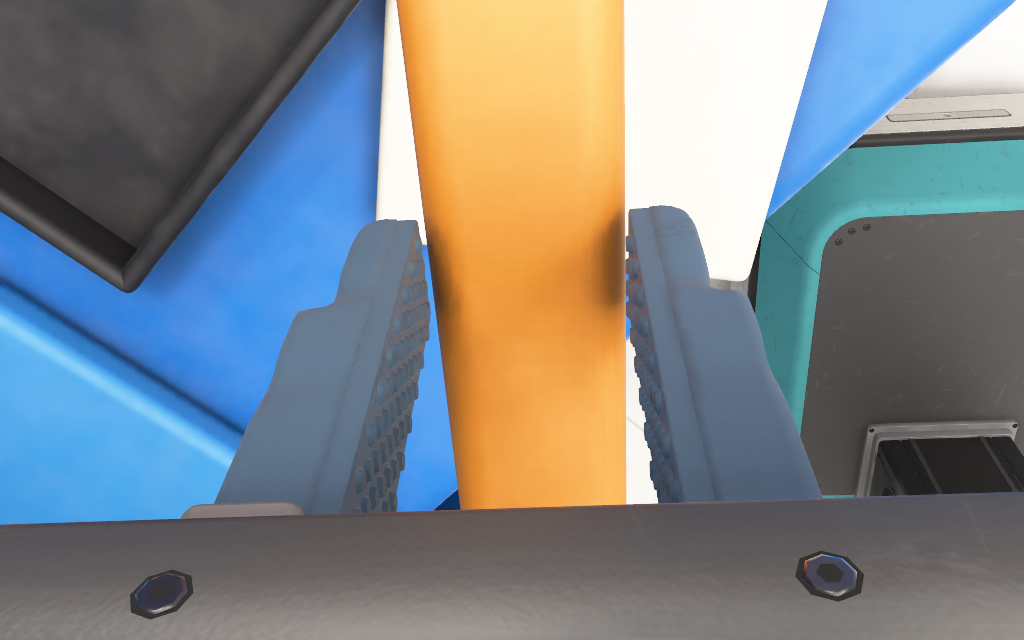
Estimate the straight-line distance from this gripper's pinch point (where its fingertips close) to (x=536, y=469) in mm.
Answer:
43

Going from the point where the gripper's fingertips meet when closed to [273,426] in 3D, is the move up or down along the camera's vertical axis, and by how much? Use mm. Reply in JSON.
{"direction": "down", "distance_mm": 22}

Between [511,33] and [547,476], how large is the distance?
0.086 metres

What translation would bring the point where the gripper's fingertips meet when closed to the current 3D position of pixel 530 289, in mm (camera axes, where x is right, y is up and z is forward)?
(1, -4, -1)

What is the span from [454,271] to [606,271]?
0.085 feet

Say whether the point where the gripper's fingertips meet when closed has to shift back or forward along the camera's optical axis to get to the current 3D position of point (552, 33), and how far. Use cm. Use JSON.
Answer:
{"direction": "back", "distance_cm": 2.4}

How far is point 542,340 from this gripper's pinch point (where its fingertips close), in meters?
0.014

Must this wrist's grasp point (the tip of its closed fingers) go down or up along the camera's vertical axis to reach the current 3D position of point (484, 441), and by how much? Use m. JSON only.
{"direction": "down", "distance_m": 0.033}

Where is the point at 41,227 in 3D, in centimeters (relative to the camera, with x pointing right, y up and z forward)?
(-24.1, 4.7, 48.3)

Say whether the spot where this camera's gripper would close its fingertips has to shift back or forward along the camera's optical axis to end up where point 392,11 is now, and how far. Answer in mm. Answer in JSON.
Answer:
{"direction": "forward", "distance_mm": 268}

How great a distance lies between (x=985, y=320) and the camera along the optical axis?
3.580 ft

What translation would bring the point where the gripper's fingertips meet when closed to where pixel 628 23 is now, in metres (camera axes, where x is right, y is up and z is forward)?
(0.051, 0.126, 0.267)

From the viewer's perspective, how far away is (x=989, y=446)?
1.138 metres

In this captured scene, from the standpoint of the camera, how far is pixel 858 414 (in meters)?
1.166

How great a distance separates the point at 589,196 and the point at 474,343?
1.36 inches

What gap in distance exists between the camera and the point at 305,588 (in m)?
0.072

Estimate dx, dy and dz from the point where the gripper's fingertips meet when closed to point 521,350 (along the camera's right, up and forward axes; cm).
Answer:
(-0.1, -1.5, 0.5)

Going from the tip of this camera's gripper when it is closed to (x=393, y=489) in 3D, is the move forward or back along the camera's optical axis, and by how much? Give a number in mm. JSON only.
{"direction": "back", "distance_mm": 36}

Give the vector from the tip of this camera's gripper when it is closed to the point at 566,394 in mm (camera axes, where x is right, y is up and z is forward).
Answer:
(8, -23, 10)

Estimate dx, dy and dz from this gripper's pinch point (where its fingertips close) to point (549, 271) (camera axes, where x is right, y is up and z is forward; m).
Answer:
(0.004, -0.001, -0.003)
